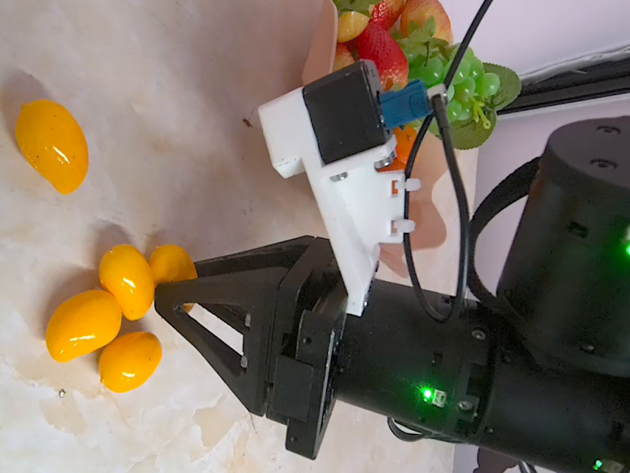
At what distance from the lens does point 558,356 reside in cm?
18.0

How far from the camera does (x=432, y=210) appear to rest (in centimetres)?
48.0

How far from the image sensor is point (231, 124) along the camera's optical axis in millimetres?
310

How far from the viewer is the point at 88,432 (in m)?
0.207

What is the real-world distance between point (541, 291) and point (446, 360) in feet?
0.138

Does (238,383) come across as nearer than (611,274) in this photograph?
No

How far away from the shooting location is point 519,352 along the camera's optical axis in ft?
0.653

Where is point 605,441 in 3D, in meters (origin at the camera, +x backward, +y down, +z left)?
(-0.188, 0.067, -0.097)

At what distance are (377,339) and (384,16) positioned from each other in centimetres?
28.1

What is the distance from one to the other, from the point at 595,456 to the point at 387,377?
0.071m

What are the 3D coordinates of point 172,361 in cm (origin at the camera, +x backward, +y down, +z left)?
(-25.8, 6.9, 8.4)

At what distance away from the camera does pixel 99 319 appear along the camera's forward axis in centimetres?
19.4

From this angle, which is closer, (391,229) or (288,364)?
(288,364)

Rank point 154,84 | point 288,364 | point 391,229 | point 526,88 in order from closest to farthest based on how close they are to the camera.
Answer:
point 288,364, point 391,229, point 154,84, point 526,88

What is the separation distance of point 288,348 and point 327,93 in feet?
0.319

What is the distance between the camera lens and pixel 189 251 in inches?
10.75

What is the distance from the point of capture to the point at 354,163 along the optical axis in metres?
0.195

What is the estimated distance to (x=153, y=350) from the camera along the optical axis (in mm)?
223

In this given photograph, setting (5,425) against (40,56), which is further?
(40,56)

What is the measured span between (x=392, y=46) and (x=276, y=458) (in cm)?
30.3

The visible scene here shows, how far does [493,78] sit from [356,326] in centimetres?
31.9

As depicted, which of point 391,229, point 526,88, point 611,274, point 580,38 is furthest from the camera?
point 526,88

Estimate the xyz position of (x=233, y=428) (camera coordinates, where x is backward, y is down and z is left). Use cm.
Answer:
(-30.6, 12.3, 5.6)
